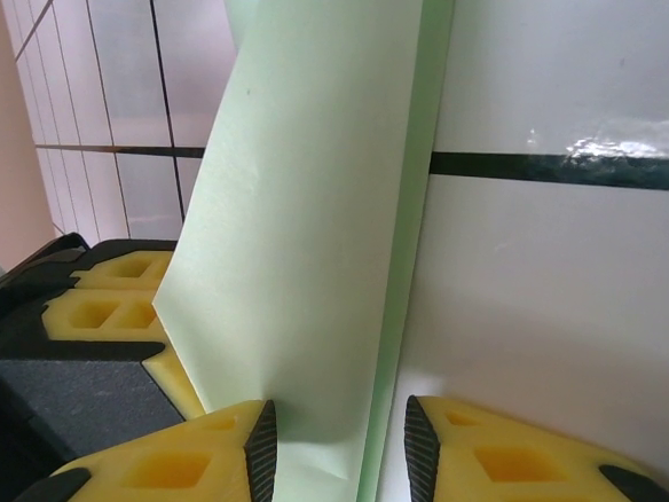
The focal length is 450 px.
Q1. Which would the camera see as farther away: the spot at (298, 115) or the spot at (141, 135)?
A1. the spot at (141, 135)

Q2. In this picture, how far from the camera is the spot at (606, 227)? A rough figure will do. Write numbers in words.
A2. six centimetres

Q3. Of the spot at (167, 18) and the spot at (302, 351), is the latter farther from the camera?
A3. no

Q4. depth from camera for the spot at (222, 405)
A rough figure will do. Write numbers in words.
A4. ten centimetres

